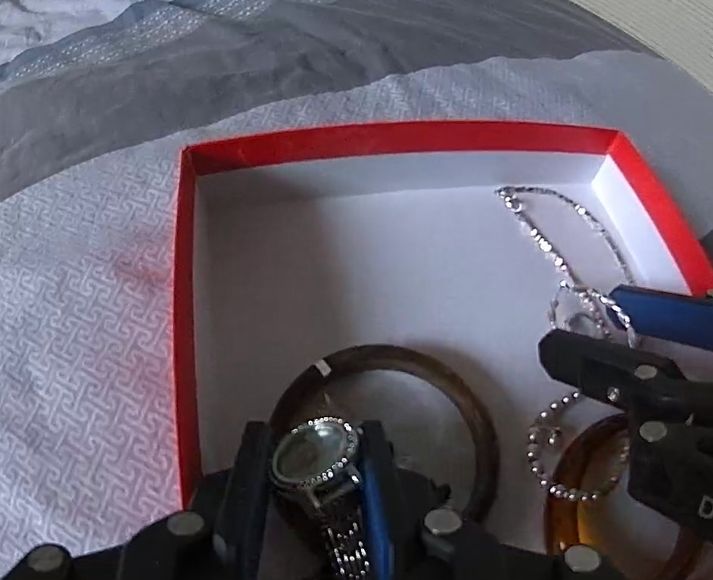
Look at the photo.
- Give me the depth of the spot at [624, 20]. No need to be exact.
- Approximately 89 cm.
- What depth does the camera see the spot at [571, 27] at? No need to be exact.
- Approximately 37 cm.
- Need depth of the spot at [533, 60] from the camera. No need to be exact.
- Approximately 30 cm.
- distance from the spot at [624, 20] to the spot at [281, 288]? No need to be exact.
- Approximately 123 cm.
